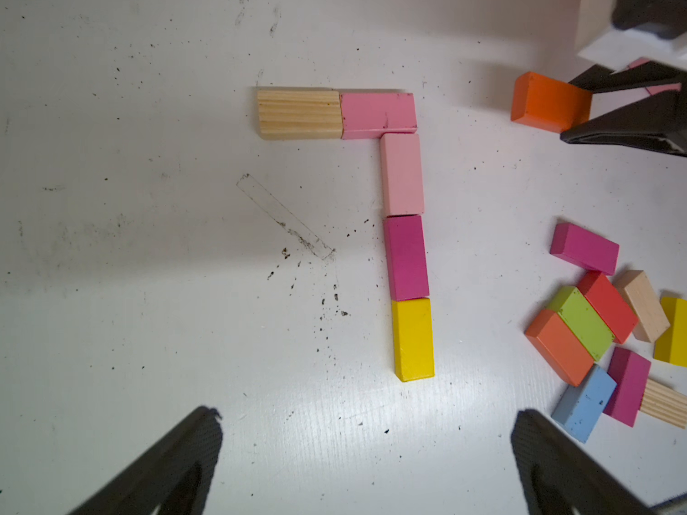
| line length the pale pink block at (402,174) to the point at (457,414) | 7.5 inches. |
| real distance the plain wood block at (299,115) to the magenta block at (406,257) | 5.0 inches. |
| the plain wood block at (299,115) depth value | 8.9 inches. |
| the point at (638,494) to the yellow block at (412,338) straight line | 11.0 inches. |
